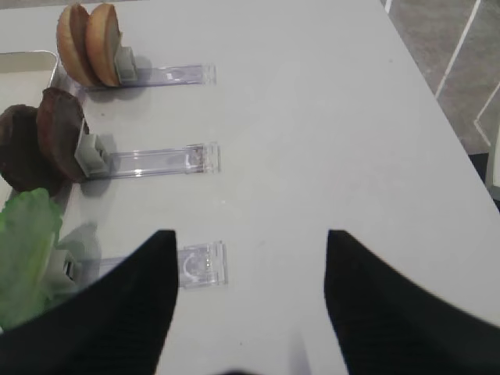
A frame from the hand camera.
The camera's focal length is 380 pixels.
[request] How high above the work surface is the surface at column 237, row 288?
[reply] 0 cm
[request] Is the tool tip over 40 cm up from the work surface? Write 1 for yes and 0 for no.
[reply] 0
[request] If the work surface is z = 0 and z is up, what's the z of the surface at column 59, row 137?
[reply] 7 cm
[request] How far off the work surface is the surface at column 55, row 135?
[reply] 8 cm
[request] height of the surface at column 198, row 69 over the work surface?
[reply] 0 cm
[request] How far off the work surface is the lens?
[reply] 32 cm
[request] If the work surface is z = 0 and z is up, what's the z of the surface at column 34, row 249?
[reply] 6 cm
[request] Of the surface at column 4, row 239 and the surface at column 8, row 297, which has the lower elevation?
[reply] the surface at column 8, row 297
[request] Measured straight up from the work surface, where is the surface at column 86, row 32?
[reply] 8 cm
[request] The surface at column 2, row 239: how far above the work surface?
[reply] 10 cm
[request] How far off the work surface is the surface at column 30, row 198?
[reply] 8 cm
